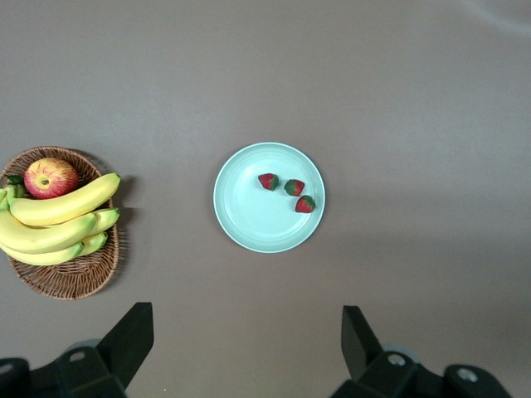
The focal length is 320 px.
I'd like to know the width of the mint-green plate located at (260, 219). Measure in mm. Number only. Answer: 199
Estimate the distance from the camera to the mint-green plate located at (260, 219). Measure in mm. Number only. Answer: 597
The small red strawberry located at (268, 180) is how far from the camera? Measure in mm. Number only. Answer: 562
